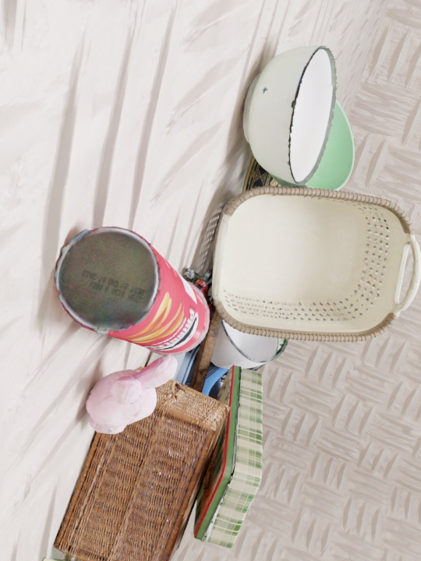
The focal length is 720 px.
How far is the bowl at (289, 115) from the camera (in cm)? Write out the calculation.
Endpoints: (319, 45), (292, 185)
Physical size ≈ 16.1 cm
Size in the image = sqrt((319 - 292)^2 + (185 - 45)^2) = 143 px
Distance from the camera = focal length * physical size / size in the image = 720 * 16.1 / 143 = 81.1 cm
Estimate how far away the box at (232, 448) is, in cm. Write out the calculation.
Endpoints: (256, 371), (216, 544)
Physical size ≈ 20.9 cm
Size in the image = sqrt((256 - 216)^2 + (544 - 371)^2) = 178 px
Distance from the camera = focal length * physical size / size in the image = 720 * 20.9 / 178 = 84.5 cm
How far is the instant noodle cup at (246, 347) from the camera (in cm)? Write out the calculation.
Endpoints: (211, 323), (283, 351)
Physical size ≈ 12.0 cm
Size in the image = sqrt((283 - 211)^2 + (351 - 323)^2) = 77 px
Distance from the camera = focal length * physical size / size in the image = 720 * 12.0 / 77 = 112.2 cm
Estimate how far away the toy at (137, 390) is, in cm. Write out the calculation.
Endpoints: (86, 411), (177, 364)
Physical size ≈ 9.0 cm
Size in the image = sqrt((177 - 86)^2 + (411 - 364)^2) = 102 px
Distance from the camera = focal length * physical size / size in the image = 720 * 9.0 / 102 = 63.5 cm
